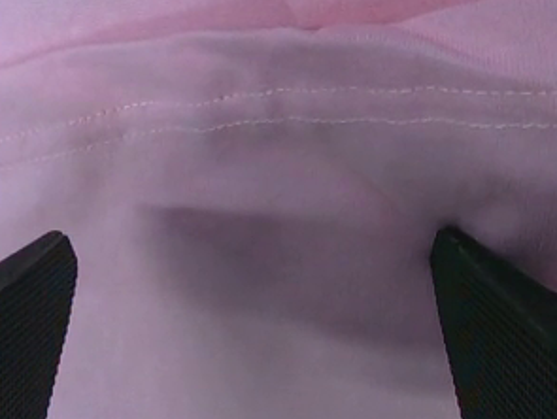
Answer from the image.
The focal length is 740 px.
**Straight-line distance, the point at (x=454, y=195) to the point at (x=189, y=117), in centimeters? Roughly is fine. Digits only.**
6

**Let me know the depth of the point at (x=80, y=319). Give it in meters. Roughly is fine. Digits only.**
0.18

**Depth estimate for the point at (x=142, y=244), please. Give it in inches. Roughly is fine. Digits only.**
7

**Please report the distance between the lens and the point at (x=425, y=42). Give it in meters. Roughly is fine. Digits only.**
0.13

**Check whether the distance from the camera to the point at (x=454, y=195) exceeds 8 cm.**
yes

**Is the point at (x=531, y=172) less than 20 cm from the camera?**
yes

